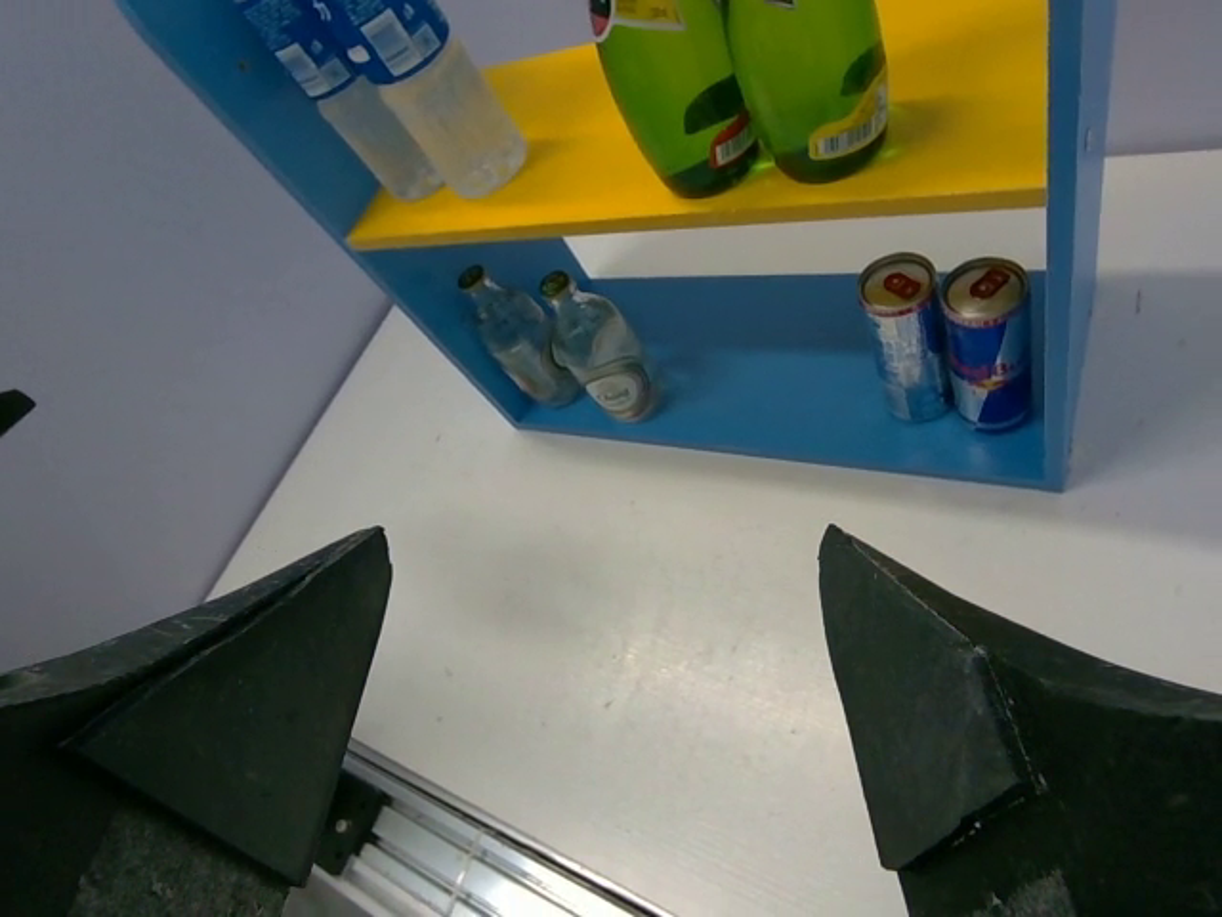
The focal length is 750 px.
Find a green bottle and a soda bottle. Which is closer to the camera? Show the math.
Green bottle: at (808, 56), depth: about 33.2 cm
Soda bottle: at (596, 344), depth: about 62.7 cm
Depths: 33.2 < 62.7
Closer to the camera: green bottle
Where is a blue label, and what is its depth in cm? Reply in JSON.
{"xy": [291, 27], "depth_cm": 45.7}
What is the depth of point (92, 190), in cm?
73.0
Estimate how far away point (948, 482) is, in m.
0.563
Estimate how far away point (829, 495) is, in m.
0.599
